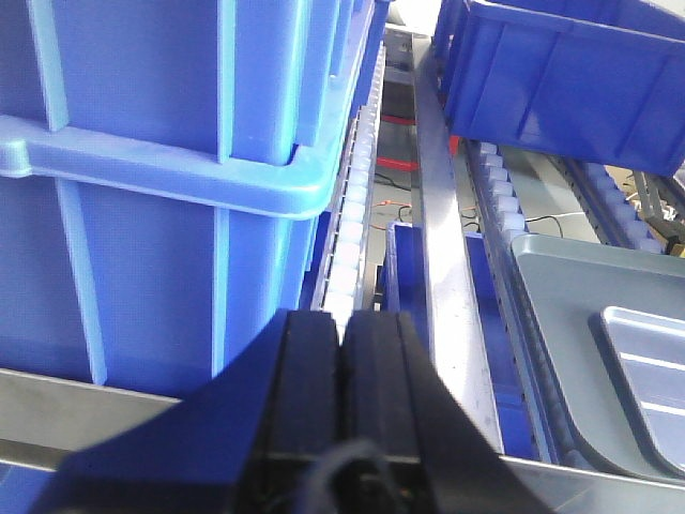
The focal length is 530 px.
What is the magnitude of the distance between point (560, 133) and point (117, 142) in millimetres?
619

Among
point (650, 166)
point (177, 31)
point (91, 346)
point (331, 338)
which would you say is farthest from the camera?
point (650, 166)

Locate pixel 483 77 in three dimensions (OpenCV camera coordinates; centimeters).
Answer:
(19.1, -19.2, 66.0)

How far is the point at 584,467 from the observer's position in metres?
0.309

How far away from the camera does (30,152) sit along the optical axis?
0.203m

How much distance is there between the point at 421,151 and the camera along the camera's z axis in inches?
26.28

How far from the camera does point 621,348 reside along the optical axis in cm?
39.5

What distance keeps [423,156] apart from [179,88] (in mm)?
481

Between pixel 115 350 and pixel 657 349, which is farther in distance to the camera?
pixel 657 349

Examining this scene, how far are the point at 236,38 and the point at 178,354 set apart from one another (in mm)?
178

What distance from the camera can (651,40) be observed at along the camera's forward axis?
600 mm

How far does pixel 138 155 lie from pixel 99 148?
15 mm

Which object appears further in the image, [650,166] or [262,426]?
[650,166]

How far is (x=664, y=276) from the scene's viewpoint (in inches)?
19.40

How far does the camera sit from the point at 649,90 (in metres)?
0.635

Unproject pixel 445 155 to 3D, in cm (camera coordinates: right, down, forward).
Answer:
(14.8, -9.7, 67.1)

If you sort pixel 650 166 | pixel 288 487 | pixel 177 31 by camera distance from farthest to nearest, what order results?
pixel 650 166 → pixel 177 31 → pixel 288 487

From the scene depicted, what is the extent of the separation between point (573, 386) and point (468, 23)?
462 mm

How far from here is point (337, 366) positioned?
0.314 feet

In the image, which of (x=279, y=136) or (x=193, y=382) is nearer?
(x=279, y=136)

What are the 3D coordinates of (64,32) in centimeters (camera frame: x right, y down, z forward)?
(-9.9, -7.5, 20.0)

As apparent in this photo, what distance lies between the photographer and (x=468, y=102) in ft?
2.241

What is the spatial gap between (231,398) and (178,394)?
0.842ft
